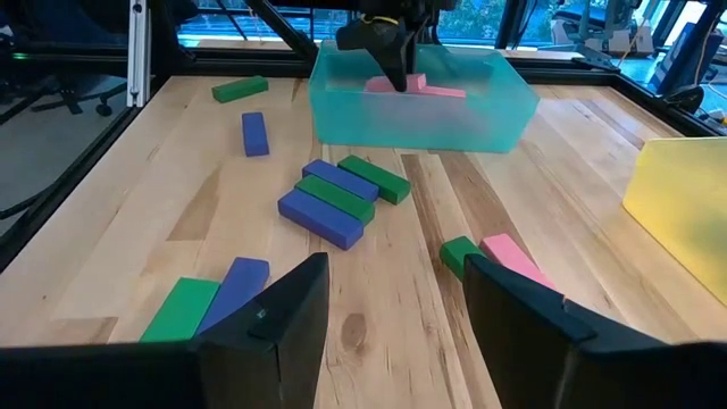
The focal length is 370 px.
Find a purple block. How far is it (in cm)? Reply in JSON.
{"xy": [332, 223], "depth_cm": 30.4}
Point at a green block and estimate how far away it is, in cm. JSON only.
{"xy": [394, 186], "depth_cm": 34.9}
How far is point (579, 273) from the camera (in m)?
0.298
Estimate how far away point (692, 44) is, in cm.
273.4
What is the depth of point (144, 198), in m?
0.334
